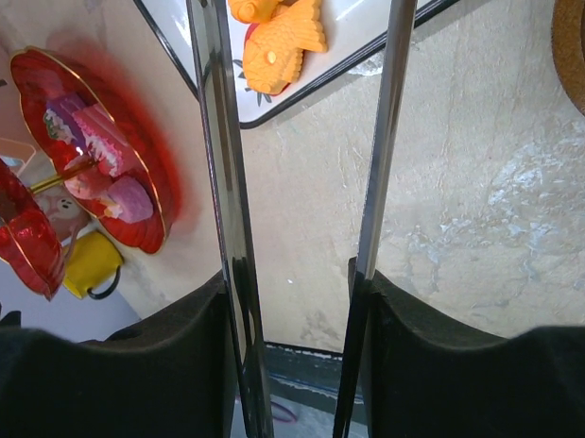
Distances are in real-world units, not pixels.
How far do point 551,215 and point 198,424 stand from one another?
19.0 centimetres

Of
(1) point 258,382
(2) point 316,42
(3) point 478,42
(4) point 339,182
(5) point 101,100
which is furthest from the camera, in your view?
(5) point 101,100

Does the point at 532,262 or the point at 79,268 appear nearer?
the point at 532,262

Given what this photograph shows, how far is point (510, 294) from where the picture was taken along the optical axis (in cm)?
22.3

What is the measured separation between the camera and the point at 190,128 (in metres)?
0.323

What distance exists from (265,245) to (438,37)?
23.6cm

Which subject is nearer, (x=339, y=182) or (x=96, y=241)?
(x=339, y=182)

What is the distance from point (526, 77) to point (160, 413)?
0.600 ft

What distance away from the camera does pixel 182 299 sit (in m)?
0.098

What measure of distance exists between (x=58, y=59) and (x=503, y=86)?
0.337 m

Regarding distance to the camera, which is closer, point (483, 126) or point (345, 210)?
point (483, 126)

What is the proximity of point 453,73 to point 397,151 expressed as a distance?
0.053 m

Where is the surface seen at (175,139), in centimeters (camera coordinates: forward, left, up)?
(34.5, 10.8, 7.4)

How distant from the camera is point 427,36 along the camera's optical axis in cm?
17.3

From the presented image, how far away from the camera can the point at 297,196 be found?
0.290 metres

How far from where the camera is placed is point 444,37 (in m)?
0.168

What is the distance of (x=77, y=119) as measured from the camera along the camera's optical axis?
14.31 inches

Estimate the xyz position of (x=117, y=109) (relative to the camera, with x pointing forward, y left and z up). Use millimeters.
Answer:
(322, 151, 95)

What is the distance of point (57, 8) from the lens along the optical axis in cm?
34.0

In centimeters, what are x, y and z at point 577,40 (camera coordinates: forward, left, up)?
(13.3, -10.5, 6.6)

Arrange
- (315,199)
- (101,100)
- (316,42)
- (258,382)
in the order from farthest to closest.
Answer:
(101,100), (315,199), (316,42), (258,382)

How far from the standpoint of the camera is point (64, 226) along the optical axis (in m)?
0.588

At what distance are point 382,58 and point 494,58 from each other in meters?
0.054
